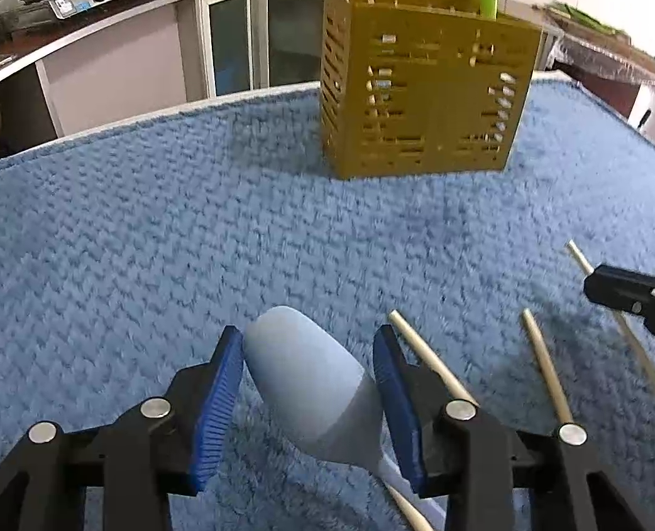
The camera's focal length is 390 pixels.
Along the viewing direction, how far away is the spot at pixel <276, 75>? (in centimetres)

approx. 143.8 centimetres

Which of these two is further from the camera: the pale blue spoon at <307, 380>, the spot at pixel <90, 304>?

the spot at pixel <90, 304>

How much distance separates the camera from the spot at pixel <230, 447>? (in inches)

approx. 6.0 inches

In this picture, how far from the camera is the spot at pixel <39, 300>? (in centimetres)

approx. 19.0 centimetres

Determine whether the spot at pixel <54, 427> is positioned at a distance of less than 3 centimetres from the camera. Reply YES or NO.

NO

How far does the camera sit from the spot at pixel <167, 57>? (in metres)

approx. 1.032 metres

